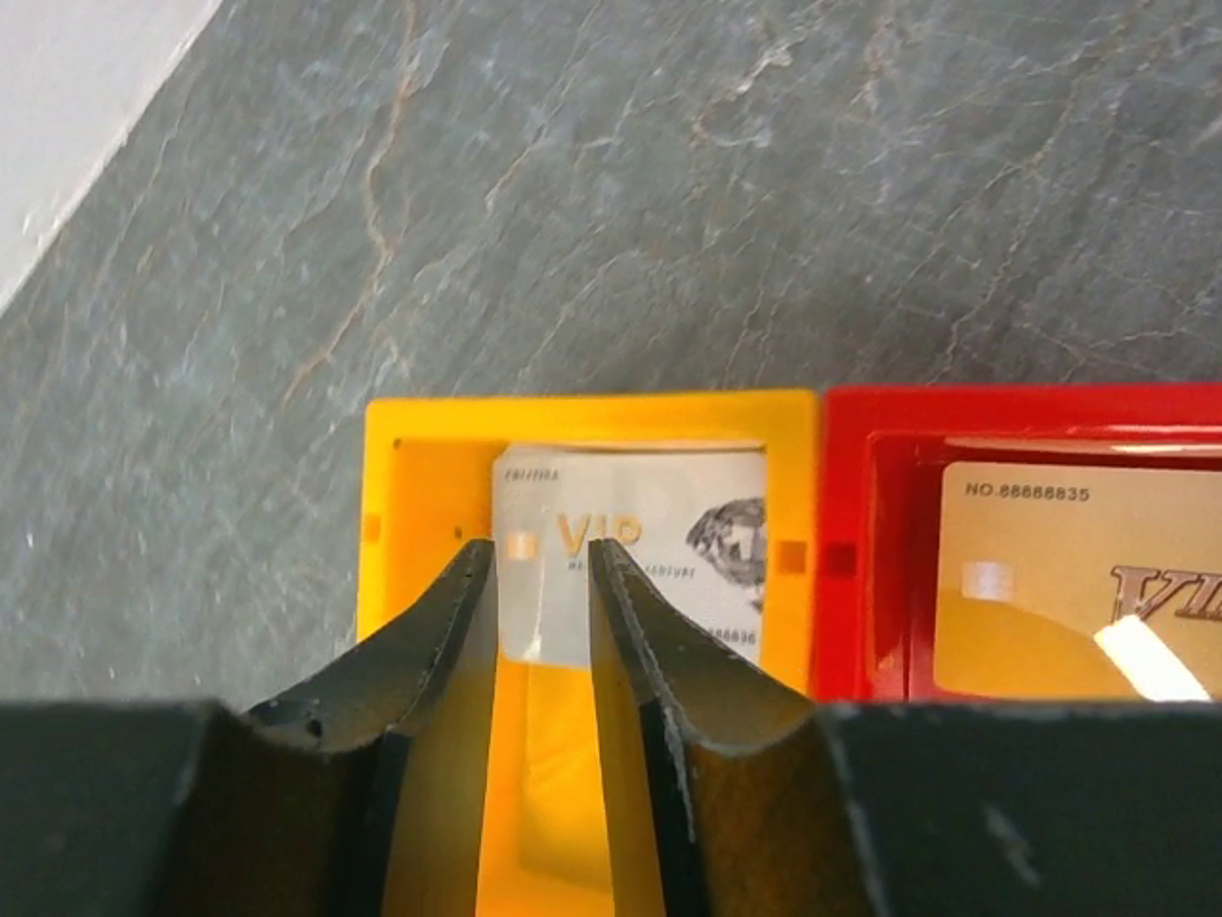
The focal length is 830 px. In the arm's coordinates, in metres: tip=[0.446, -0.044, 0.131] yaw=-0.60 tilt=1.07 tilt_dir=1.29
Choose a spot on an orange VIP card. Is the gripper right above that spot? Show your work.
Orange VIP card: at (1203, 562)
Going straight down, the gripper lands at: (698, 551)
Error right in the picture ≈ 0.109 m
Error up in the picture ≈ -0.002 m
Picture right, in the arm's axes = (cos(yaw), sin(yaw)) = (cos(-0.60), sin(-0.60)) = (0.825, -0.565)
Picture up, in the arm's axes = (-sin(yaw), cos(yaw)) = (0.565, 0.825)
Move = error right · picture right + error up · picture up = 0.109 · (0.825, -0.565) + (-0.002) · (0.565, 0.825) = (0.089, -0.063) m
New position = tip + move = (0.446, -0.044) + (0.089, -0.063) = (0.535, -0.107) m
Distance to move = √(0.089² + (-0.063)²) = 0.109 m
Lined up (within 0.02 m)? 0.109 ≥ 0.02, so no
